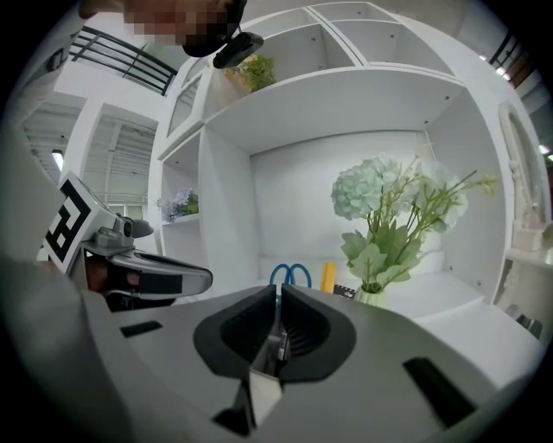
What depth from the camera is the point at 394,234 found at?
10.6cm

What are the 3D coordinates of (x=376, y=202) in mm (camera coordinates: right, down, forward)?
(70, -13, 81)

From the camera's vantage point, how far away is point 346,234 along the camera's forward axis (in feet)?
0.550

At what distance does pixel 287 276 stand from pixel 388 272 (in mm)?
148

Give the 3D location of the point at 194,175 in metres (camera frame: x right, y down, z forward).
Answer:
(-0.389, -0.208, 0.518)

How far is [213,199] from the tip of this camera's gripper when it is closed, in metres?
0.290

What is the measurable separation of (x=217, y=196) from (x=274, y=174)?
239 millimetres

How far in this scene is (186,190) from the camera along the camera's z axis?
1.237 ft

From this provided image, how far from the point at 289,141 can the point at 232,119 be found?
0.702ft

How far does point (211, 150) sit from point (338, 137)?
0.413 metres

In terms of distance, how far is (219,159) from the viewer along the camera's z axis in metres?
0.340

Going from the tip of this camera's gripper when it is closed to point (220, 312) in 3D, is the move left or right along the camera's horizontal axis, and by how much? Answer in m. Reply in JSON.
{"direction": "left", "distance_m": 0.023}

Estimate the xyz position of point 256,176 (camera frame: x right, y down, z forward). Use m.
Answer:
(-0.095, -0.181, 0.507)

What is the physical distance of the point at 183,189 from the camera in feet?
1.227

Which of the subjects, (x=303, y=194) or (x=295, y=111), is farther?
(x=303, y=194)

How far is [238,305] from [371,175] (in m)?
0.127

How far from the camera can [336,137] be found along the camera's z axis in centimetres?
38.8

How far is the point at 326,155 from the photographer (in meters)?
0.407

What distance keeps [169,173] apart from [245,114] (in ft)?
1.247

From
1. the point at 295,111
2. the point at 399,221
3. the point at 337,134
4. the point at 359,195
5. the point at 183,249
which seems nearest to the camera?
the point at 359,195

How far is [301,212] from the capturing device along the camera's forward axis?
1.467 ft

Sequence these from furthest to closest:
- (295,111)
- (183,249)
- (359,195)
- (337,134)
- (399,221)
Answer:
(183,249) > (337,134) > (399,221) > (295,111) > (359,195)

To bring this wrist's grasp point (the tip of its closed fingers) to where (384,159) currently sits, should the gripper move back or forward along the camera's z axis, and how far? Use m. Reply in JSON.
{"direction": "back", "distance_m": 0.020}

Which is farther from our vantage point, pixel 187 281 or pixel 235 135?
pixel 235 135

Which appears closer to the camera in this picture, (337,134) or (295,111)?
(295,111)

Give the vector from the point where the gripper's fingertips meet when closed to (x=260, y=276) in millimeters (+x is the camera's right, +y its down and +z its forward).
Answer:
(-69, 169, 383)

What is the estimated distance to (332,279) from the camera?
0.175m
